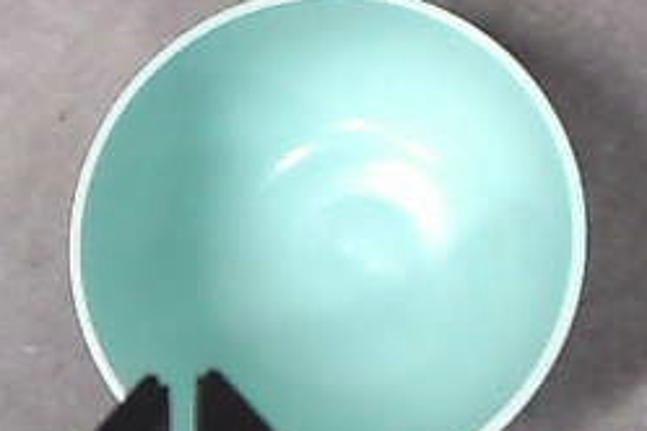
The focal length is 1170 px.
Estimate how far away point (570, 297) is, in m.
0.231
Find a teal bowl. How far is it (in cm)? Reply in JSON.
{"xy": [326, 242], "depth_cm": 31.4}
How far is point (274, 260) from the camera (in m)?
0.312
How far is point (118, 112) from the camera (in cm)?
26.6
